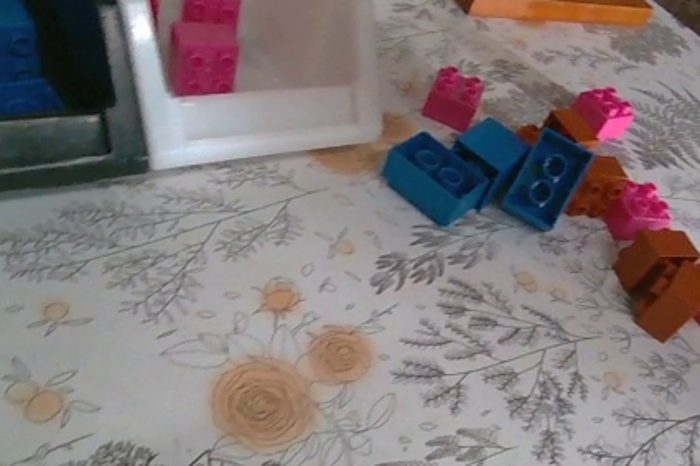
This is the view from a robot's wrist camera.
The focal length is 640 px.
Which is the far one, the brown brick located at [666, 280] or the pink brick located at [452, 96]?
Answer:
pink brick
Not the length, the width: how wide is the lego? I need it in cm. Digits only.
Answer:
3.1
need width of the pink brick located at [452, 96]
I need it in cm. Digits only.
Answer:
3.2
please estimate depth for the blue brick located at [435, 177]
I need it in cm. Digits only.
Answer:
35.1
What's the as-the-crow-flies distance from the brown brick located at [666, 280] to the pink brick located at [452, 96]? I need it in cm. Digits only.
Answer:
17.1
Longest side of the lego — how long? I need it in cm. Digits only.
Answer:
4.9
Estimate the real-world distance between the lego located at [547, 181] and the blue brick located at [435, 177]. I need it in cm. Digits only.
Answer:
6.2
